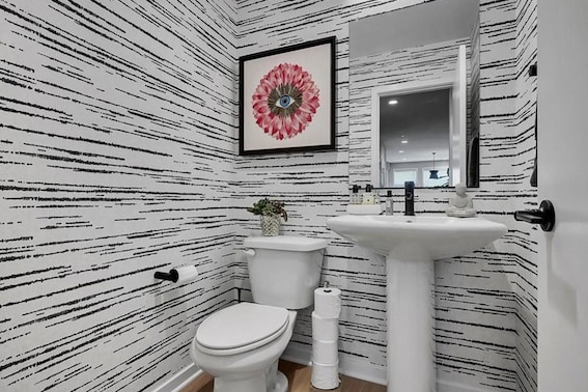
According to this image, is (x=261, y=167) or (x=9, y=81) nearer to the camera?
(x=9, y=81)

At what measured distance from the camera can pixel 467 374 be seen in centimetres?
151

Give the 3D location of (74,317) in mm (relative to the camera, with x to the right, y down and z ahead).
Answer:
(-789, 438, 1117)

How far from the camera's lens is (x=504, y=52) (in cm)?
147

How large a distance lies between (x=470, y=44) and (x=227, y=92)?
1.35m

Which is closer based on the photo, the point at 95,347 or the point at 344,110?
the point at 95,347

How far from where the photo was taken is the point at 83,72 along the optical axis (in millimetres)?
1169

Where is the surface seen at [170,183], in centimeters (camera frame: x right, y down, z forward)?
(-61, -6, 155)

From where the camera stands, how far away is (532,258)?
123cm

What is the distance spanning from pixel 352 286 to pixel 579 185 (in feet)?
4.42

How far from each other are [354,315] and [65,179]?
1490mm

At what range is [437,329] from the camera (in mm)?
1584

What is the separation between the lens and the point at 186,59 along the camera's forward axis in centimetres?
166

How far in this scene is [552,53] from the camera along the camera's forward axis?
1.94ft

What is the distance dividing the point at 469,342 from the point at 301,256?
909 millimetres

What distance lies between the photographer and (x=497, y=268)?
1.47 metres

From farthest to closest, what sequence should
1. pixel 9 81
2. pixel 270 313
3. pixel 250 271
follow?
1. pixel 250 271
2. pixel 270 313
3. pixel 9 81

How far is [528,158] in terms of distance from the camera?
131 centimetres

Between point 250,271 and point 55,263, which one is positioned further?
point 250,271

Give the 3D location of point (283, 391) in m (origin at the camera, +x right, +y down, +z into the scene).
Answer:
(-0.05, 0.96, 1.52)

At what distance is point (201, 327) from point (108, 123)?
3.00ft

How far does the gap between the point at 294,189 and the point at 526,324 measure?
4.14 ft

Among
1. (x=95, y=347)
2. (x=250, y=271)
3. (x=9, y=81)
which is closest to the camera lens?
(x=9, y=81)
